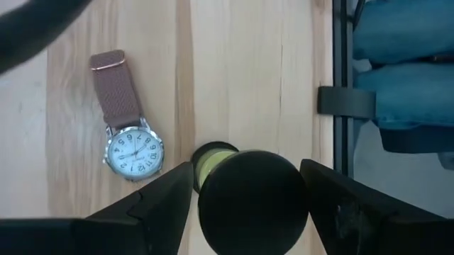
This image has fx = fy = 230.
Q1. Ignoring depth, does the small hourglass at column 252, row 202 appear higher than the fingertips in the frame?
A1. No.

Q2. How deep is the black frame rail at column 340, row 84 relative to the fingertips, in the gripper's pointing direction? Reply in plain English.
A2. The axial distance from the jaws to the black frame rail at column 340, row 84 is 120 millimeters.

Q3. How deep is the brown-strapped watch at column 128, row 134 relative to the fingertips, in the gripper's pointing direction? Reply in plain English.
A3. The axial distance from the jaws to the brown-strapped watch at column 128, row 134 is 49 millimeters.

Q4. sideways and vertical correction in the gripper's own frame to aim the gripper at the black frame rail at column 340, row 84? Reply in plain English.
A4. To line the gripper up with the black frame rail at column 340, row 84 in its own frame, it should move 95 millimeters to the right and 22 millimeters up.

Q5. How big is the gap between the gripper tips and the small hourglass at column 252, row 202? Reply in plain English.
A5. Distance from the claw tips to the small hourglass at column 252, row 202 is estimated at 25 millimeters.

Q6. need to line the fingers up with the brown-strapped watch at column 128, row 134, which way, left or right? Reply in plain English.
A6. In the photo, the brown-strapped watch at column 128, row 134 is found to the left of the gripper.

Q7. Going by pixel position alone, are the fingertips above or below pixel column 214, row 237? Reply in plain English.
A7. The fingertips appear above pixel column 214, row 237 in the picture.

